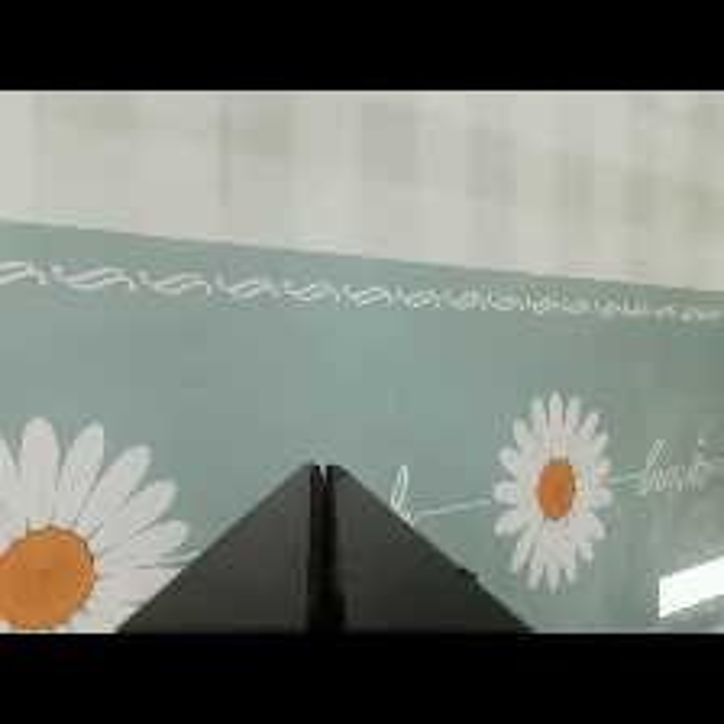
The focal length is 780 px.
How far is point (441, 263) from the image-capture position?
0.415 meters

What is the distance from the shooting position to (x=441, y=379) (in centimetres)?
41.7

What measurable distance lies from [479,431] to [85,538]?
0.742 ft

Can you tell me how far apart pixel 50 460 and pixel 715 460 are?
509 mm

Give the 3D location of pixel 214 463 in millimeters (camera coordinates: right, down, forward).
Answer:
(-52, 38, 333)

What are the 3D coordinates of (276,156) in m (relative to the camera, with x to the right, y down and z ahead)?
(-0.027, -0.098, 0.349)

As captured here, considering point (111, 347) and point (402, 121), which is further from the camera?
point (402, 121)

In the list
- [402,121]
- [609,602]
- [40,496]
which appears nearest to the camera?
[40,496]

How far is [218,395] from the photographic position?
1.094 feet

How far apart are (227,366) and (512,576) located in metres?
0.226

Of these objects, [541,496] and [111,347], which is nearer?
[111,347]

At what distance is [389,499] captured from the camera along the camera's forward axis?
0.395 m

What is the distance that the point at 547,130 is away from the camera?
0.467 m

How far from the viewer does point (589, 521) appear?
0.501 meters

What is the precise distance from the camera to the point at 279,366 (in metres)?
0.353

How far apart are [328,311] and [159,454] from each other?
0.106 m

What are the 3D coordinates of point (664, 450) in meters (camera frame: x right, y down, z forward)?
(0.234, 0.055, 0.555)

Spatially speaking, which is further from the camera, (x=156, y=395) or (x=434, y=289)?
(x=434, y=289)

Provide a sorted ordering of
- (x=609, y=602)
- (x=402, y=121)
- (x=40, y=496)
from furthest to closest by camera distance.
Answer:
(x=609, y=602), (x=402, y=121), (x=40, y=496)

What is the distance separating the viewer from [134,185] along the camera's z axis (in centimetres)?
30.9

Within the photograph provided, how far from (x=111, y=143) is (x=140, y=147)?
12 mm

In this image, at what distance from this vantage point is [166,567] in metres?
0.318

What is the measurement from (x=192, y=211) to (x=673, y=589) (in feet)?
1.473
